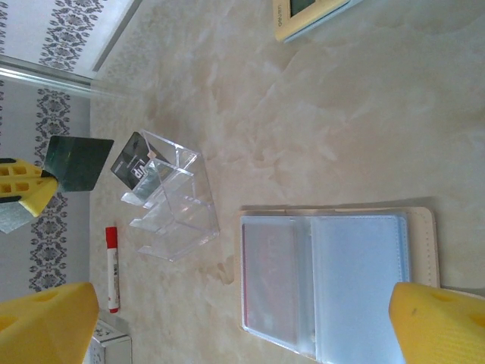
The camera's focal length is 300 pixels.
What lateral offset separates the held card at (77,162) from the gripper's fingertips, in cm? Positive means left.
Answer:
15.7
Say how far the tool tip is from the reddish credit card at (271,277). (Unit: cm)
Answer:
14.4
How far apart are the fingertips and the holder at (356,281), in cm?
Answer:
11.0
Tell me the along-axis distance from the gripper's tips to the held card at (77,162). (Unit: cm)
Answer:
19.6
